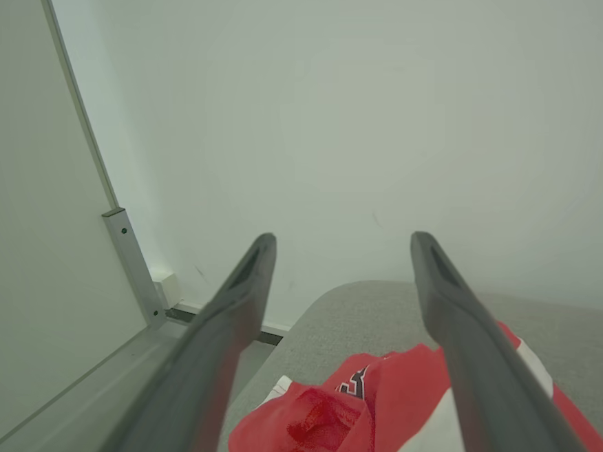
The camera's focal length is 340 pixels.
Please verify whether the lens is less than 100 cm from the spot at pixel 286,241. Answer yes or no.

yes

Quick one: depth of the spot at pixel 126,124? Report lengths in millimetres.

about 814 mm

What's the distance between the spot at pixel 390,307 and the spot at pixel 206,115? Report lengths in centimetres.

about 51.9 cm

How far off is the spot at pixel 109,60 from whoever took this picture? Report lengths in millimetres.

about 763 mm

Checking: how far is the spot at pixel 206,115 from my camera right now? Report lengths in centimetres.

about 69.1 cm

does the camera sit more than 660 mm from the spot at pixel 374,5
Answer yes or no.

no

